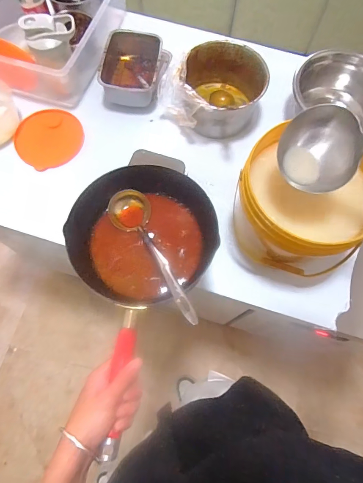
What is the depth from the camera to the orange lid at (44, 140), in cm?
78.1
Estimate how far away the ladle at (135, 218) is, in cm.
49.1
